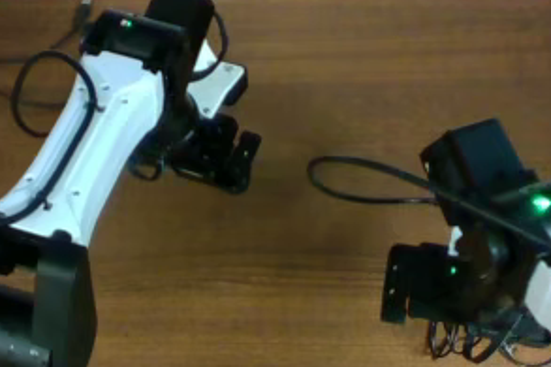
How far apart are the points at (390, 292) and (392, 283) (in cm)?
0.8
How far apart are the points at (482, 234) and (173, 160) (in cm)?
37.0
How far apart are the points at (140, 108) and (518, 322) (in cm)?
34.8
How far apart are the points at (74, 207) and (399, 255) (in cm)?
30.1
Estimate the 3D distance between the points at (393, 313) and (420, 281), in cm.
3.8
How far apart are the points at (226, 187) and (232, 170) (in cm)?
1.8
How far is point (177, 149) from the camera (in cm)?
81.4
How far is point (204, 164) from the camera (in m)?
0.826
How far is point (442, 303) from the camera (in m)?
0.701
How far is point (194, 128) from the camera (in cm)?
80.6
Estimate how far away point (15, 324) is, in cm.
58.5
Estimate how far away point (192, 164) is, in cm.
83.0
